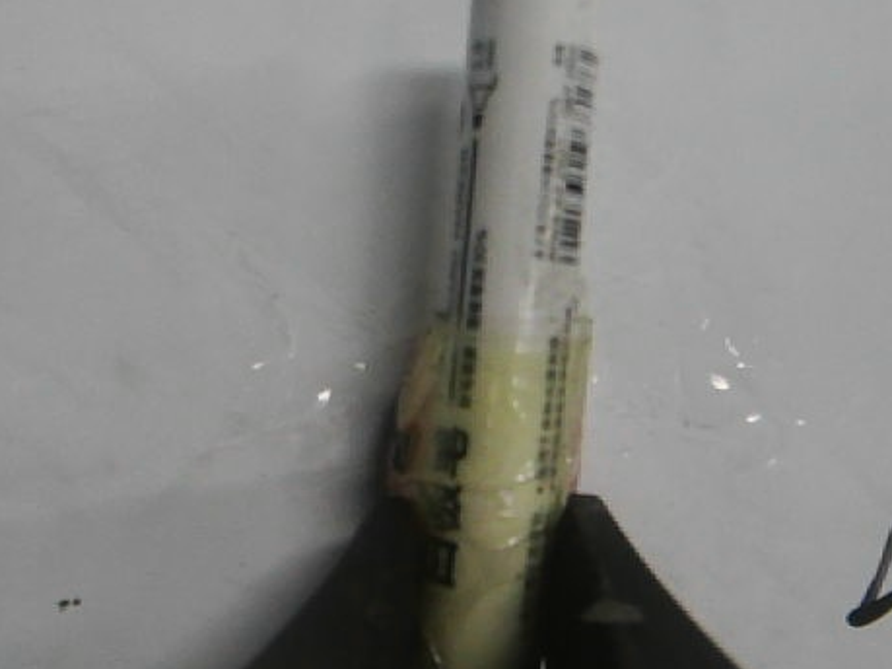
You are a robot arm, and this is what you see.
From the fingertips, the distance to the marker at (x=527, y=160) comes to 5 centimeters.
